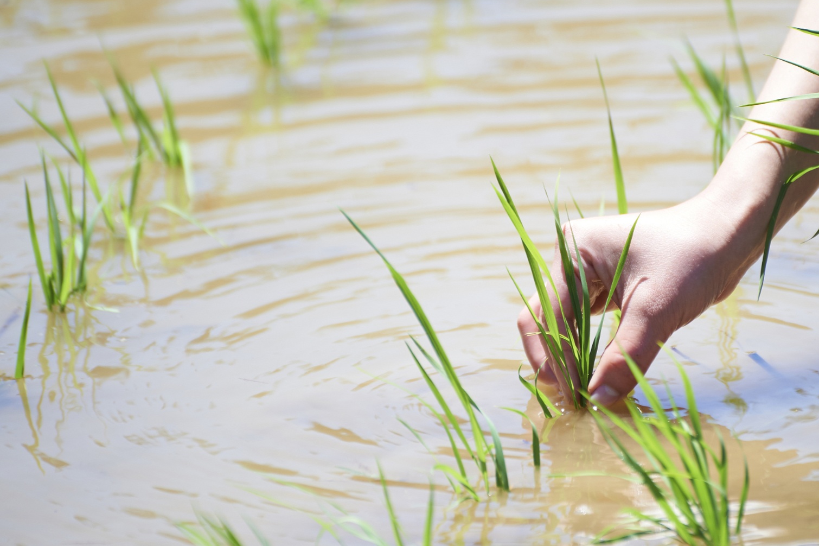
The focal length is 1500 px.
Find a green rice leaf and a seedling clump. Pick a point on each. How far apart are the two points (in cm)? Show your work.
Green rice leaf: pixel (613, 151), depth ≈ 94.3 cm
Seedling clump: pixel (465, 399), depth ≈ 82.0 cm
Gap in the image plane ≈ 16.5 cm
Depth gap = 94.3 - 82.0 = 12.3 cm
Total distance = sqrt(gap in the image plane^2 + depth gap^2) = sqrt(16.5^2 + 12.3^2) = 20.6 cm
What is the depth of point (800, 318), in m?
0.978
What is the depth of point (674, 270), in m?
0.857
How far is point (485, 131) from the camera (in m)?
1.317
